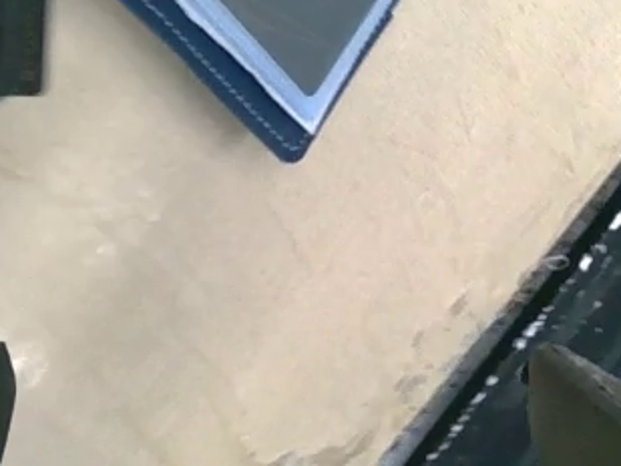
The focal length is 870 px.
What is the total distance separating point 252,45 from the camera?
0.228 m

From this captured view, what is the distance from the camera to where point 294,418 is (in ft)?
1.028

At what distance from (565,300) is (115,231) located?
0.590ft

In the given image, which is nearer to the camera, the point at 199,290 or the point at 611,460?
the point at 611,460

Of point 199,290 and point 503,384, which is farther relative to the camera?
point 503,384

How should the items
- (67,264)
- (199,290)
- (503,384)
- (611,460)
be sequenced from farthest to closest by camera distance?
(503,384) > (199,290) > (67,264) > (611,460)

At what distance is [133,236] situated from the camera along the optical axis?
0.264 metres

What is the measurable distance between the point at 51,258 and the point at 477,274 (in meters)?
0.155

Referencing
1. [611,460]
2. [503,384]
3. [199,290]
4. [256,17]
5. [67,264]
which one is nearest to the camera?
[611,460]

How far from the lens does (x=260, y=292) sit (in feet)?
0.947

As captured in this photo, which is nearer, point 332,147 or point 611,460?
point 611,460

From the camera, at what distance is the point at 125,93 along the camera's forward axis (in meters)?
0.248

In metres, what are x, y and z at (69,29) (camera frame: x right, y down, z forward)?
(-0.066, -0.056, 0.235)

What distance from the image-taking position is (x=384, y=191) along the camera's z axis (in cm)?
29.4

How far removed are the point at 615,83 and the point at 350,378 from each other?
14.6cm

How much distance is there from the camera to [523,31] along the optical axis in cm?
29.3

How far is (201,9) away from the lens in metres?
0.217

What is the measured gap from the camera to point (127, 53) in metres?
0.244

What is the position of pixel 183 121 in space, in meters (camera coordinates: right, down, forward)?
(-0.038, -0.033, 0.258)

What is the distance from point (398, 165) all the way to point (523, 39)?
6.1cm

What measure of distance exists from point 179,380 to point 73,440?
39 mm

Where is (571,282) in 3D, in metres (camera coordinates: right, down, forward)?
(0.102, 0.019, 0.339)

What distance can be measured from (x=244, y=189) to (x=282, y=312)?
0.047 m
